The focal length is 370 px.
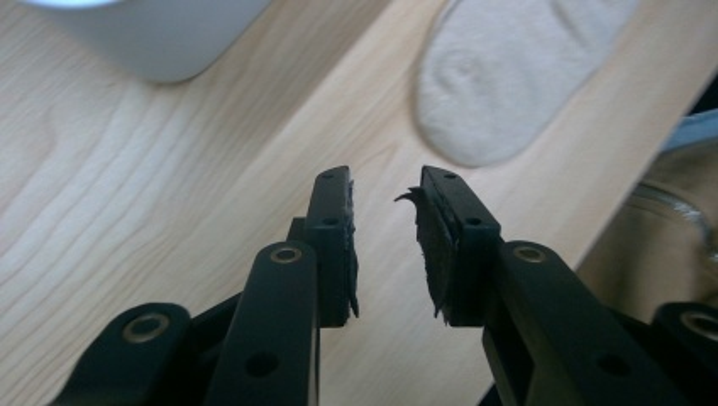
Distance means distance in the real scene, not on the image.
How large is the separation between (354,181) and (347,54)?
0.218ft

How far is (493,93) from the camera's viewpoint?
20.5 cm

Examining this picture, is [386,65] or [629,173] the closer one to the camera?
[386,65]

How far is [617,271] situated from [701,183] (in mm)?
77

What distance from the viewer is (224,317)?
71mm

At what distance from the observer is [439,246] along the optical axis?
0.092 m

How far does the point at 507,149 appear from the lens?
205 mm

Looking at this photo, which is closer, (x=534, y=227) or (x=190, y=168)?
(x=190, y=168)

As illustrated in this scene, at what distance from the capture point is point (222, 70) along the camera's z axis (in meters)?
0.180

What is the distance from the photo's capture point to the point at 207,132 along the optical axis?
17.9cm

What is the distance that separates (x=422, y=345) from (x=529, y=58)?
17.2 centimetres

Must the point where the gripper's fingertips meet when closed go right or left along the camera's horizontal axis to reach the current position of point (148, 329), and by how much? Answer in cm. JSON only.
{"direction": "left", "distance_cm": 4.5}

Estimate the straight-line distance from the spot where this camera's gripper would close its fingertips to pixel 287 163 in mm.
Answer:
89

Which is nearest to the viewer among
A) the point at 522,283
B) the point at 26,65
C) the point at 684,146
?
the point at 522,283

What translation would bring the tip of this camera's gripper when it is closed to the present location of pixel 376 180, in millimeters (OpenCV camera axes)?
(-1, -14, 81)

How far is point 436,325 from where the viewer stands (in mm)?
196

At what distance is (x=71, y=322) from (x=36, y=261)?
0.032 meters

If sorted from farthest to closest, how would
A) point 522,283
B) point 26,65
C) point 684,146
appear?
point 684,146, point 26,65, point 522,283

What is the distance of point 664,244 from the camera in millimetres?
238

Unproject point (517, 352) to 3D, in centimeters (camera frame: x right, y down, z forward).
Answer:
(3.1, 2.9, 7.2)

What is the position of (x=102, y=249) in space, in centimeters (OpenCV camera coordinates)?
(-12.0, 2.2, 17.0)

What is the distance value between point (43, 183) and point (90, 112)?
0.039 metres

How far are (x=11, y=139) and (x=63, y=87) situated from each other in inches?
1.28

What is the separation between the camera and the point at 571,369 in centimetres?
5.0

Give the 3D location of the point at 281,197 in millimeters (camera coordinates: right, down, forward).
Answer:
(-39, -3, 184)

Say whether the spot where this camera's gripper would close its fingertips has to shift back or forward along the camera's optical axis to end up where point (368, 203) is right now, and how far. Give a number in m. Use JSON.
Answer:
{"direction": "forward", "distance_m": 0.080}

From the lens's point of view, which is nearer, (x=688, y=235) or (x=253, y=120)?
(x=253, y=120)
